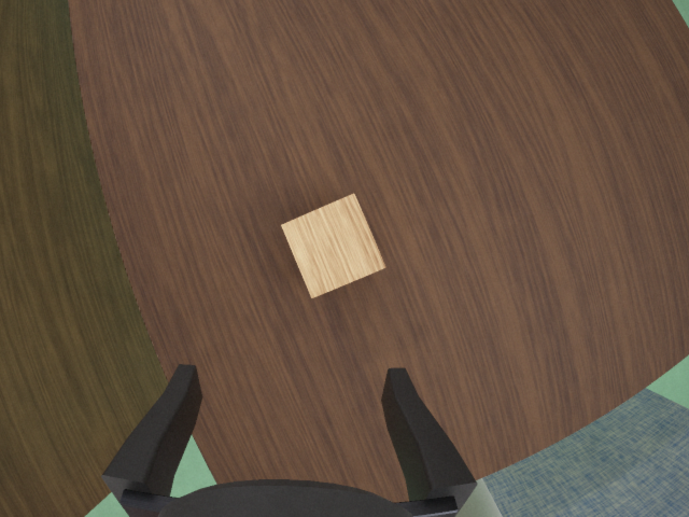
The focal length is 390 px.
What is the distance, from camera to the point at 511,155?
0.28m

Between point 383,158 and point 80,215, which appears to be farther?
point 80,215

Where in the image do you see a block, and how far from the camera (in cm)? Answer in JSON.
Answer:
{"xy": [333, 246], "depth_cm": 23.8}

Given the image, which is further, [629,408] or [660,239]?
[629,408]

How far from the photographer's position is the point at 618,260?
28.2 centimetres

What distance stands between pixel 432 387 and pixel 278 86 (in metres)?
0.27

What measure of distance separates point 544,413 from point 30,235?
31.29 inches

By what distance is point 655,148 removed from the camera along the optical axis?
0.28 m

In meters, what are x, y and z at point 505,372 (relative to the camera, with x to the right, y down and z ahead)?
(0.131, 0.090, 0.285)

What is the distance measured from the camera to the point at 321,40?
28.7 centimetres

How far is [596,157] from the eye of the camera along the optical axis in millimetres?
282

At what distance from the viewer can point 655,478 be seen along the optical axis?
0.40 meters

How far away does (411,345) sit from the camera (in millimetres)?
287

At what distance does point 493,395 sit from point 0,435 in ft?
1.95

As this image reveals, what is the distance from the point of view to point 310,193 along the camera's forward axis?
28.8 cm

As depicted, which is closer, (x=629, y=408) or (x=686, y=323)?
(x=686, y=323)

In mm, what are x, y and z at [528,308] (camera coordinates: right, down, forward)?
(148, 39, 285)

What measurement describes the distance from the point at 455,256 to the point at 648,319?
0.21m
